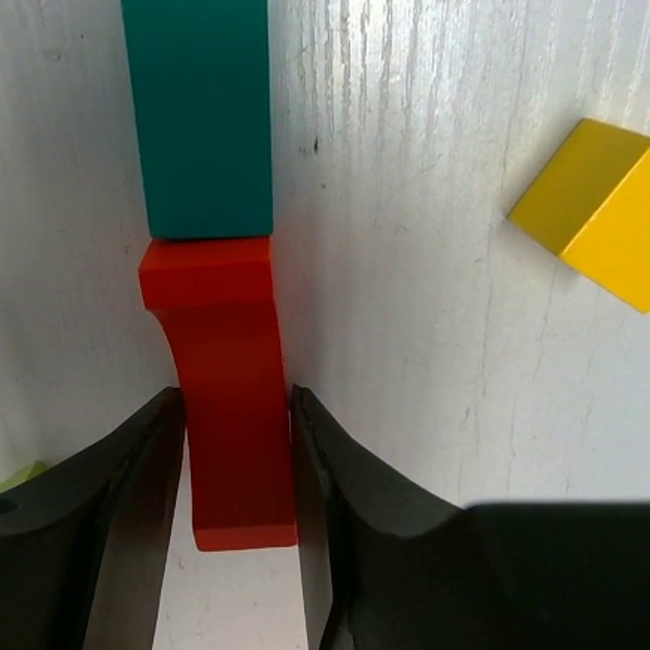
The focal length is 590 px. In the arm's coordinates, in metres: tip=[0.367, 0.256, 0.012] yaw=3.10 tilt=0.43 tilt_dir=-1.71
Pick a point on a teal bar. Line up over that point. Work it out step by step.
Teal bar: at (196, 21)
Where the gripper would land: (236, 400)
Error right in the image ≈ -0.006 m
Error up in the image ≈ 0.086 m
Image right, in the arm's axes = (cos(yaw), sin(yaw)) = (cos(3.10), sin(3.10)) = (-0.999, 0.042)
Image up, in the arm's axes = (-sin(yaw), cos(yaw)) = (-0.042, -0.999)
Move = error right × image right + error up × image up = -0.006 × (-0.999, 0.042) + 0.086 × (-0.042, -0.999) = (0.002, -0.086) m
Goal = tip + move = (0.367, 0.256) + (0.002, -0.086) = (0.369, 0.170) m
Length of the move = √(0.002² + (-0.086)²) = 0.086 m
Lined up to begin with (within 0.02 m)? 0.086 ≥ 0.02, so no
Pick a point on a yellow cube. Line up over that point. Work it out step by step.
Yellow cube: at (626, 213)
Where the gripper would land: (236, 400)
Error right in the image ≈ 0.072 m
Error up in the image ≈ 0.055 m
Image right, in the arm's axes = (cos(yaw), sin(yaw)) = (cos(3.10), sin(3.10)) = (-0.999, 0.042)
Image up, in the arm's axes = (-sin(yaw), cos(yaw)) = (-0.042, -0.999)
Move = error right × image right + error up × image up = 0.072 × (-0.999, 0.042) + 0.055 × (-0.042, -0.999) = (-0.074, -0.052) m
Goal = tip + move = (0.367, 0.256) + (-0.074, -0.052) = (0.293, 0.204) m
Length of the move = √((-0.074)² + (-0.052)²) = 0.090 m
Lined up to begin with (within 0.02 m)? 0.090 ≥ 0.02, so no
